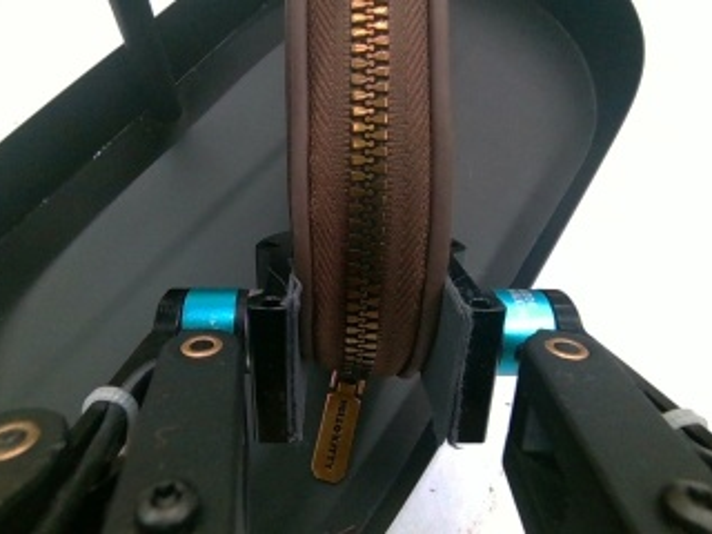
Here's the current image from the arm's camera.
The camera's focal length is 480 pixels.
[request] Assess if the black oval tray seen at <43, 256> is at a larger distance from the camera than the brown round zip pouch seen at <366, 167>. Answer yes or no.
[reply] Yes
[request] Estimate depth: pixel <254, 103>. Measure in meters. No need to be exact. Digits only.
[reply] 0.19
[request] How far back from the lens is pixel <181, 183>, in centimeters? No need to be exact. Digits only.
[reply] 17
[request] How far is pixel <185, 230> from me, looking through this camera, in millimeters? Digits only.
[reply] 166
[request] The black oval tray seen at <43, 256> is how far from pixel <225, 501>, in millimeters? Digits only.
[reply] 149
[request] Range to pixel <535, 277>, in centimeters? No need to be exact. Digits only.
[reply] 17
